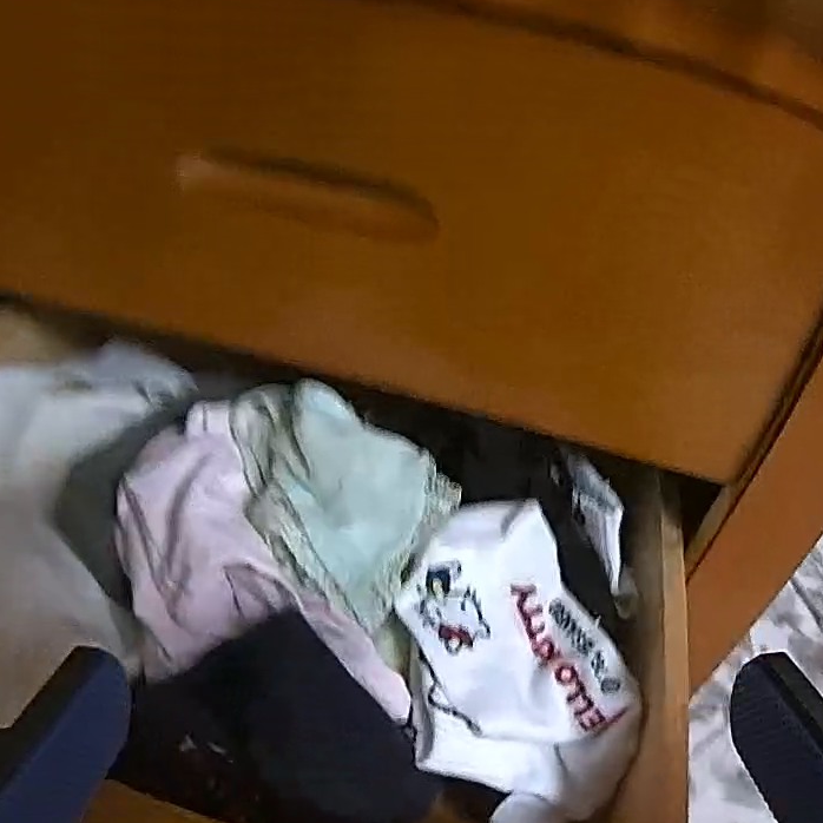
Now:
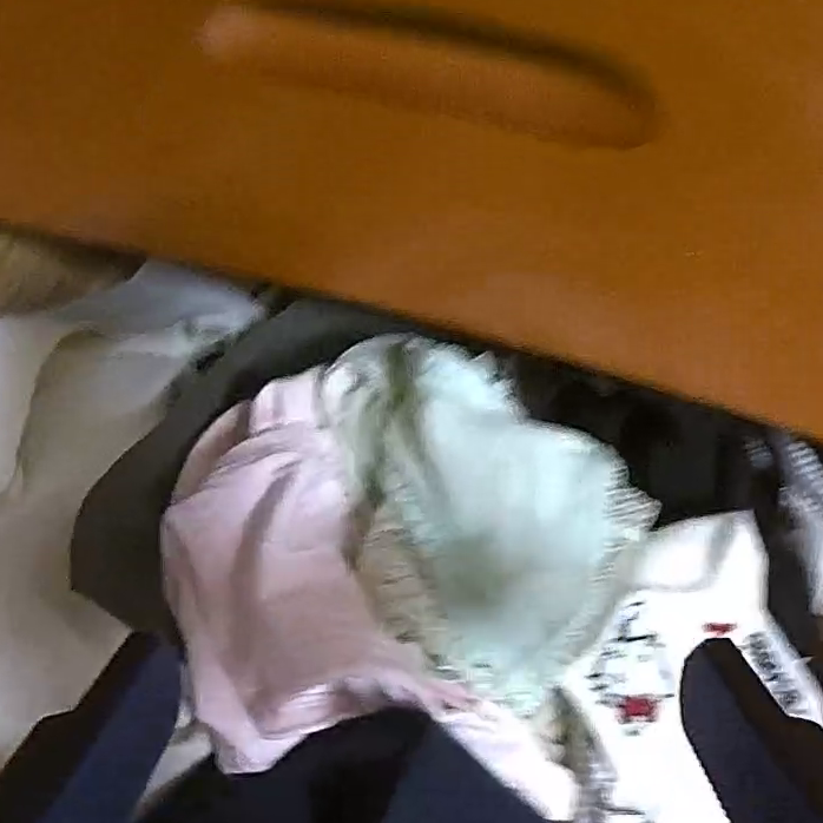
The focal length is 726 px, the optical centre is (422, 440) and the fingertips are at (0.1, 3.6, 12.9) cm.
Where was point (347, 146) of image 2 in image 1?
[254, 245]
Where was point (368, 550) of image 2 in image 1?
[260, 509]
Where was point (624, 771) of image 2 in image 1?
[445, 680]
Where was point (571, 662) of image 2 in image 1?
[401, 591]
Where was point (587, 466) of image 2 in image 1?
[412, 458]
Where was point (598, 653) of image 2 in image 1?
[422, 588]
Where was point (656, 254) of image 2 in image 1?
[443, 308]
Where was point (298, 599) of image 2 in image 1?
[211, 540]
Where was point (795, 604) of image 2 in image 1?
[596, 586]
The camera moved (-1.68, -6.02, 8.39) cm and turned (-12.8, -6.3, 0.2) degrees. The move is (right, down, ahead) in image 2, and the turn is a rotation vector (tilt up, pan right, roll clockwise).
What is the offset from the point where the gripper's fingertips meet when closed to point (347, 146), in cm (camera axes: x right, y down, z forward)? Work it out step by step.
Same point in image 1: (254, 245)
Lens distortion: noticeable, but triangulation still works here
Without the rotation = (254, 245) rotated by (12.8, 6.3, -0.2) degrees = (324, 63)
Shift in y = 63 − 146 = -83 px
Pixels from centre = 63 − 440 = -377 px
Depth = (focal length × move down − pixels from centre × move ahead) / shift = (726 × (-6.02) − (-377) × 8.39) / (-83) = (-4370.52 − (-3163.03)) / (-83) = -1207.49 / (-83) = 14.5 cm
Right of the camera ≈ -1.6 cm
Down from the camera ≈ -6.3 cm
Offset = (right, down, depth) − fingertips = (-1.6, -6.3, 14.5) − (0.1, 3.6, 12.9) = (-1.7, -9.9, 1.6) cm
Would the fingertips close on that exact spot? no
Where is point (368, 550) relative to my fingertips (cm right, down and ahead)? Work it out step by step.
Same point in image 1: (260, 509)
Lens distortion: small
Without the rotation = (260, 509) rotated by (12.8, 6.3, -0.2) degrees = (342, 347)
Shift in y = 347 − 550 = -203 px
Pixels from centre = 347 − 440 = -93 px
Depth = (focal length × move down − pixels from centre × move ahead) / shift = (726 × (-6.02) − (-93) × 8.39) / (-203) = (-4370.52 − (-780.27)) / (-203) = -3590.25 / (-203) = 17.7 cm
Right of the camera = (x − centre x) × depth / focal length = (368 − 422) × 17.7 / 726 = -1.3 cm
Down from the camera = (y − centre y) × depth / focal length = (550 − 440) × 17.7 / 726 = 2.7 cm
Offset = (right, down, depth) − fingertips = (-1.3, 2.7, 17.7) − (0.1, 3.6, 12.9) = (-1.4, -0.9, 4.8) cm
Would the fingertips close on that exact spot? no
